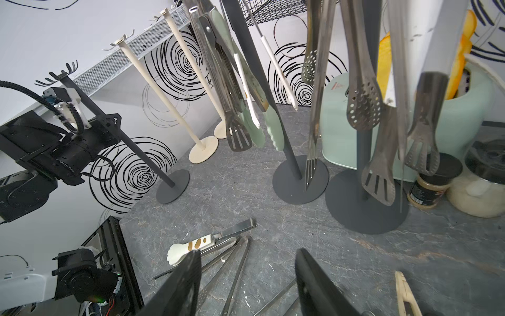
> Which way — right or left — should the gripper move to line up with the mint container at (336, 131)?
right
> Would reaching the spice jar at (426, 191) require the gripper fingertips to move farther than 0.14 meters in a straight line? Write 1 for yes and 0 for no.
1
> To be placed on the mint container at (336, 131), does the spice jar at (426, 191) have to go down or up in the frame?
up
